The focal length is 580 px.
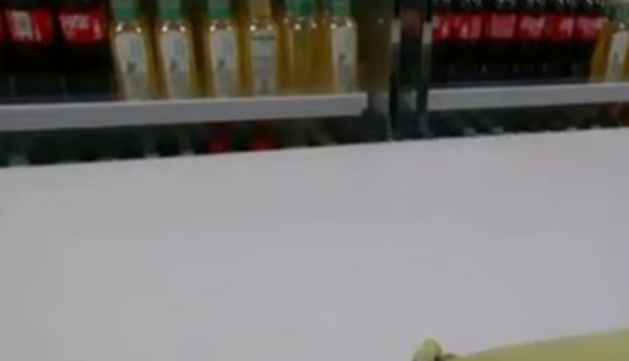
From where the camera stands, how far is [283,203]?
461 millimetres

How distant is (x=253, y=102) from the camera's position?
105.2 centimetres

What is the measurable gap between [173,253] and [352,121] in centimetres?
85.4

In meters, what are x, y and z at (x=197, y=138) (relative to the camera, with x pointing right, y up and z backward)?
(-0.234, 0.082, -1.237)

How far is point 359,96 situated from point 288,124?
24.4 centimetres

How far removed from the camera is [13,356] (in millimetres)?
293

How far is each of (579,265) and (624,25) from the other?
1044mm

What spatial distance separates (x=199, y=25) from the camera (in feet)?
3.447

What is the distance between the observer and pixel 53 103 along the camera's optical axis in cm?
100.1

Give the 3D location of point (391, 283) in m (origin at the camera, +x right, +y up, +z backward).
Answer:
(0.048, -0.063, -0.349)

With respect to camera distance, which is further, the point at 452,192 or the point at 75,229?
the point at 452,192

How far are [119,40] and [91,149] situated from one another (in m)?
0.305

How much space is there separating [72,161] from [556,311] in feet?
3.584

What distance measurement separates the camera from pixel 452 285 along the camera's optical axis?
34.6 cm

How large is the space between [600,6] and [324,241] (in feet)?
3.478

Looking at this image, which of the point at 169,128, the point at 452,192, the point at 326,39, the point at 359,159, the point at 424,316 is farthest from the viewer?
the point at 169,128

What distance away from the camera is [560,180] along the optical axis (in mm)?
506

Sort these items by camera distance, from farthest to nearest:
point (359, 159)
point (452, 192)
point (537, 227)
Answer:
point (359, 159) > point (452, 192) > point (537, 227)

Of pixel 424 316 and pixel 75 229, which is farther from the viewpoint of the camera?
pixel 75 229

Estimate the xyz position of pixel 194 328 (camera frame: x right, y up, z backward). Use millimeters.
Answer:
(-63, -79, -310)

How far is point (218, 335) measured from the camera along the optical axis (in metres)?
0.304

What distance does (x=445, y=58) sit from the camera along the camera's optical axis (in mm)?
1142
